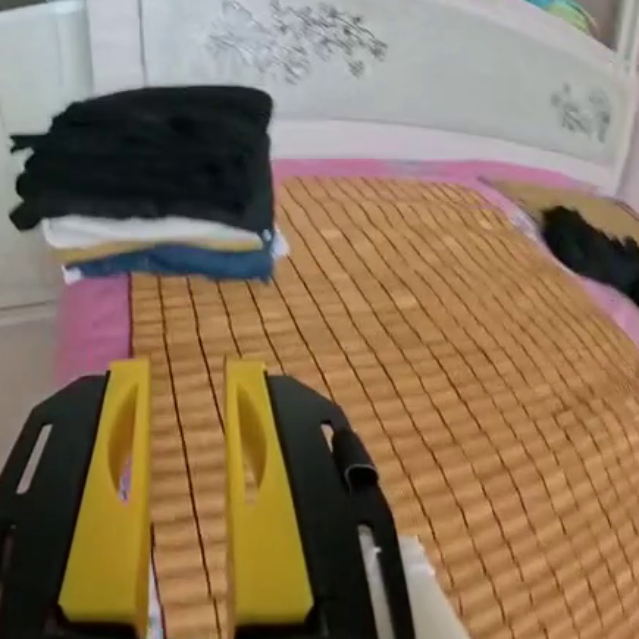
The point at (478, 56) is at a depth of 103.2 cm.
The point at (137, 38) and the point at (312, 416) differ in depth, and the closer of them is the point at (312, 416).
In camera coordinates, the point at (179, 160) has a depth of 45.9 cm.
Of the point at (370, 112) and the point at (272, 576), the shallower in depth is the point at (272, 576).
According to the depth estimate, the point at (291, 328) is 49.4 cm from the camera.
